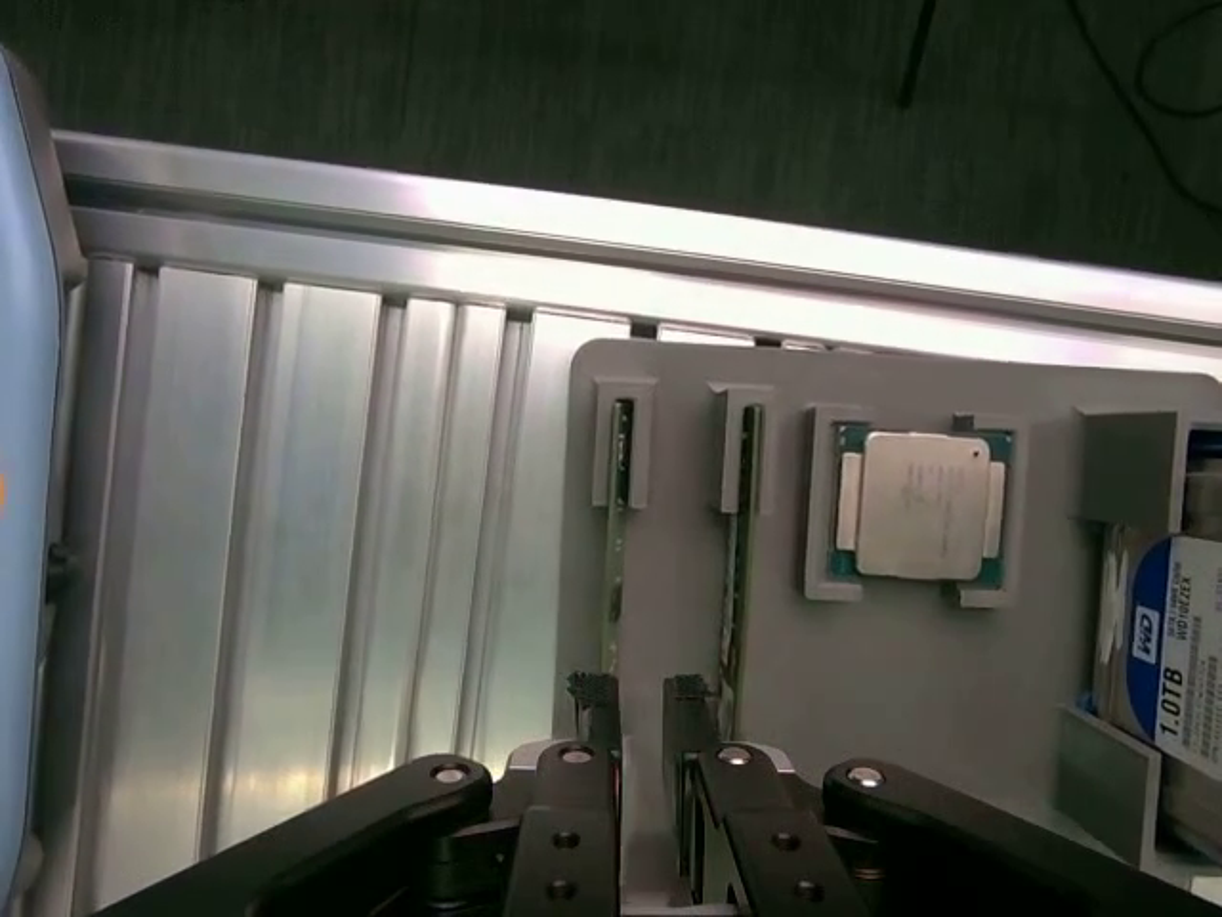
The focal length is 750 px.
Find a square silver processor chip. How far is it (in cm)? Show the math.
Position in the image: (923, 514)
Opposite edges: (918, 577), (928, 434)
Size in pixels = √((928 - 918)² + (577 - 434)²) = 143 px
Real size ≈ 4.2 cm
Depth = focal length × real size / size in pixels = 750 × 4.2 / 143 = 22.0 cm
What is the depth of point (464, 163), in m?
1.057
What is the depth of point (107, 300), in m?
0.233
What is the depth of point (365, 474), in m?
0.237
